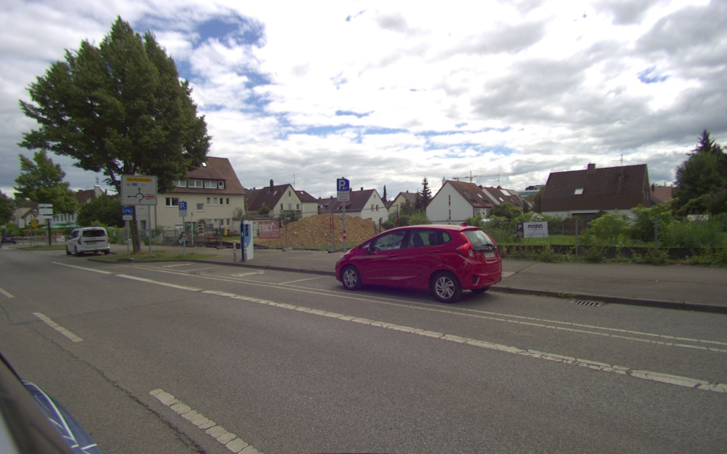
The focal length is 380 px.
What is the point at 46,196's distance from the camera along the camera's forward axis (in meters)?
36.3

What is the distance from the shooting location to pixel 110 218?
183ft

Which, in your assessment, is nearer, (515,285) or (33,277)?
(515,285)

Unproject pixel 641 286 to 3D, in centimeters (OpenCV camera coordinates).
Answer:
(568, 118, 757)

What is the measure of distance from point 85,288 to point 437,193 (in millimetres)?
68189

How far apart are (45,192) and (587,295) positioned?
44744 millimetres

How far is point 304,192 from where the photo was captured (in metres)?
74.4

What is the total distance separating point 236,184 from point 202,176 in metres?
5.86

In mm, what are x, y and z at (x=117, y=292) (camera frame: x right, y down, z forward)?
(-5831, 1579, 9147)

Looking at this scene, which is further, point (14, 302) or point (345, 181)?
point (345, 181)

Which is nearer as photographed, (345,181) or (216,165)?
(345,181)

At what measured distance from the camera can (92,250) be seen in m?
24.3

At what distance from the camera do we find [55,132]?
17.6 meters

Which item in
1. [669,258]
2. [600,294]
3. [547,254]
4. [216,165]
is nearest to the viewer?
[600,294]

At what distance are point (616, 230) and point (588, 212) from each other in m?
33.5

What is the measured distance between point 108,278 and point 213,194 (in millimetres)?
47245

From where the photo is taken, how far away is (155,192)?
1985 cm

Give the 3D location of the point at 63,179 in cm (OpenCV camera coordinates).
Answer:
(-2994, -460, 3841)

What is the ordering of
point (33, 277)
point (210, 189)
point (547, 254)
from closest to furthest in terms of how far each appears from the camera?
1. point (547, 254)
2. point (33, 277)
3. point (210, 189)

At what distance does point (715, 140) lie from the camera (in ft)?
243

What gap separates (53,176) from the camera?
1474 inches

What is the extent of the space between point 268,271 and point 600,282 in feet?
32.1

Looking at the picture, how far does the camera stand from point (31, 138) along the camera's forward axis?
1910 centimetres
